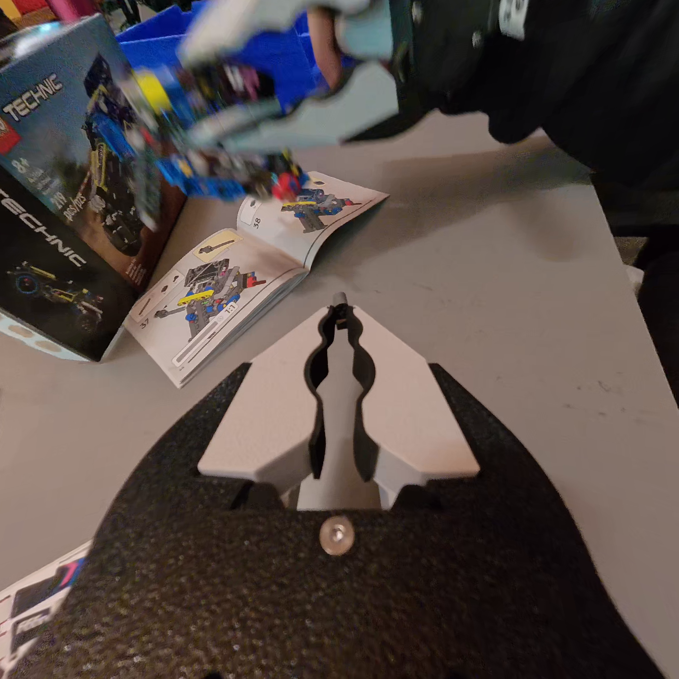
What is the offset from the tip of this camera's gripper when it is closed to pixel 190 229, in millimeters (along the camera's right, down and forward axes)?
(-160, -103, 152)

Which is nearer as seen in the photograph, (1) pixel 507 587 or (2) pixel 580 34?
(1) pixel 507 587

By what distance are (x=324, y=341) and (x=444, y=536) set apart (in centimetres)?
7.1

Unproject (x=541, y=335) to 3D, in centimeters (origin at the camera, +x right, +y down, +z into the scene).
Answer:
(13.4, -0.3, 18.9)

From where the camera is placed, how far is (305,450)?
69 millimetres

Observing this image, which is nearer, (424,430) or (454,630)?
(454,630)

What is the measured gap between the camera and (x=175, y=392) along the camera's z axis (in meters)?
0.202

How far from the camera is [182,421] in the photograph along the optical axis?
0.075 meters

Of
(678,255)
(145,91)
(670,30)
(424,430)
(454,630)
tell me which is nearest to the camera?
(454,630)

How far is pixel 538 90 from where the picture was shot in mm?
201

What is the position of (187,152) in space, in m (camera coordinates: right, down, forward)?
(-0.076, -0.094, 0.143)

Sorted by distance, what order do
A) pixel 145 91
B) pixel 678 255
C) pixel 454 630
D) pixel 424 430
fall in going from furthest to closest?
1. pixel 678 255
2. pixel 145 91
3. pixel 424 430
4. pixel 454 630

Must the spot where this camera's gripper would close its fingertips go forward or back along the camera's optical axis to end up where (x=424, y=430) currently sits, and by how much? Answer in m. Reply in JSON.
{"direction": "back", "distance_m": 0.079}

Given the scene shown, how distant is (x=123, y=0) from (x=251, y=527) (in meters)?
4.232

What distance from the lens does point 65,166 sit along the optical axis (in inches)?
7.77

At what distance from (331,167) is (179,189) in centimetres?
17.5

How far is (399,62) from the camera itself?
0.156 meters

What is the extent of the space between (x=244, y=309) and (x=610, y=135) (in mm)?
306

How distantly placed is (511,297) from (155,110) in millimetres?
235

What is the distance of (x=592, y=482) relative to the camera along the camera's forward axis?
143mm

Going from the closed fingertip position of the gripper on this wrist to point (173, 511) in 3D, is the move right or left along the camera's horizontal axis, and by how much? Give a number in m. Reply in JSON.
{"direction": "left", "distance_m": 0.033}

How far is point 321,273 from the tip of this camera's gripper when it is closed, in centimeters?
10.4

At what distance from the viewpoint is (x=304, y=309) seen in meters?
0.227

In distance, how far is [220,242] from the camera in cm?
26.5

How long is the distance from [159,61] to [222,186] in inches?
15.52

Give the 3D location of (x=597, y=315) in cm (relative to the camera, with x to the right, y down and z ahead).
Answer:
(17.3, -1.6, 19.1)

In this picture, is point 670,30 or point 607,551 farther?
point 670,30
